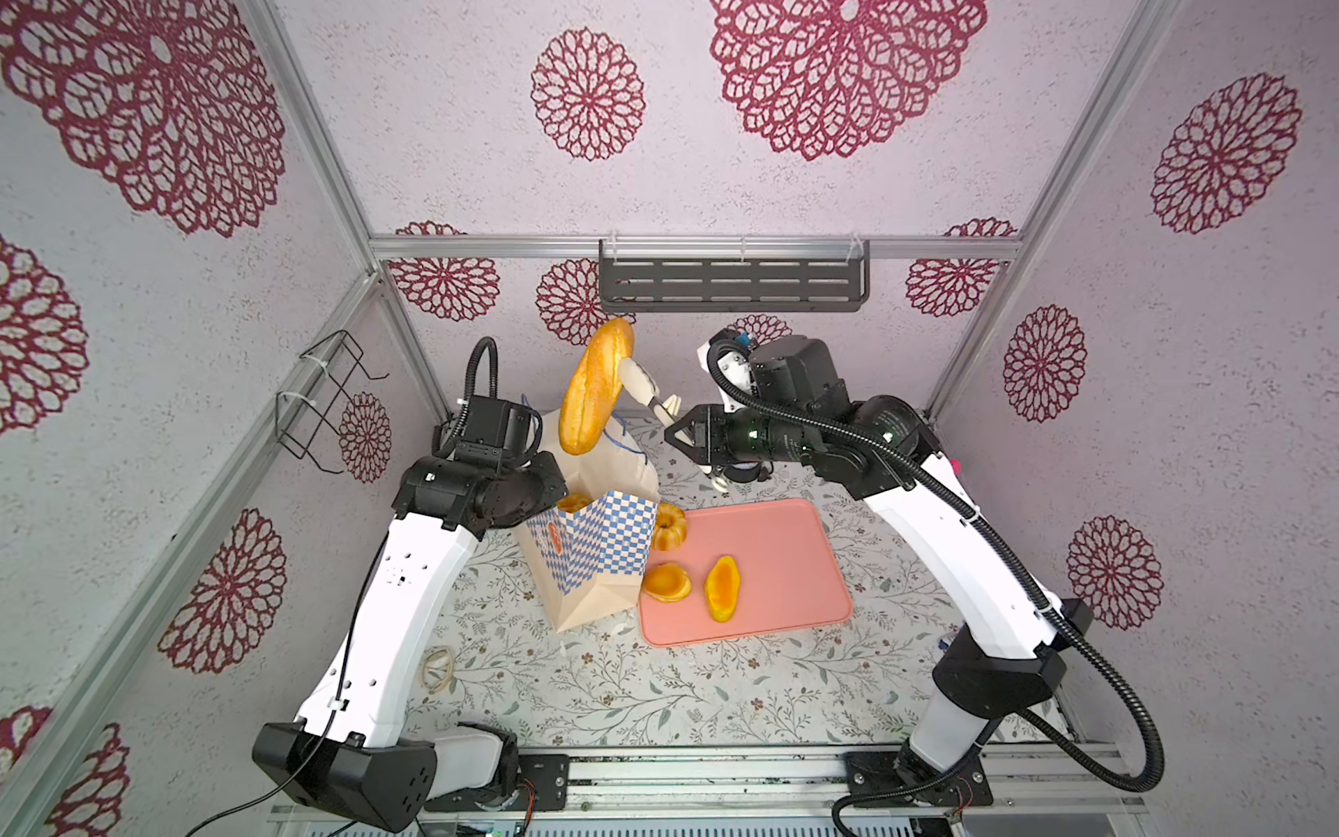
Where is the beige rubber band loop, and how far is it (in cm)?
(425, 657), 85.7 cm
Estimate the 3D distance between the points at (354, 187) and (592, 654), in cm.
88.5
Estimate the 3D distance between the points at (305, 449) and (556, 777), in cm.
59.4
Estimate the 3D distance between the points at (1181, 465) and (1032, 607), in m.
0.481
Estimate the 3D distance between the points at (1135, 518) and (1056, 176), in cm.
56.2
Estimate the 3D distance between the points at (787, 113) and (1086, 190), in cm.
50.8
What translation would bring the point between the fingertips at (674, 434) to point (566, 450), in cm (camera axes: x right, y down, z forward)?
-15.2, 1.7, 9.3
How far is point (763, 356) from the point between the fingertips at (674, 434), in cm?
20.5
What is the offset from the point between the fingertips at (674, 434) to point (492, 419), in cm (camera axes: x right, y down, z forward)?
-18.7, -0.9, -11.2
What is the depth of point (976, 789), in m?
0.742
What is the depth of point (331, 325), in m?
0.858
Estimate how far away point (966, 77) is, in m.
0.770
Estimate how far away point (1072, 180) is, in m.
0.846
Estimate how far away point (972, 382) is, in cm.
116.4
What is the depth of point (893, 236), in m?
0.949
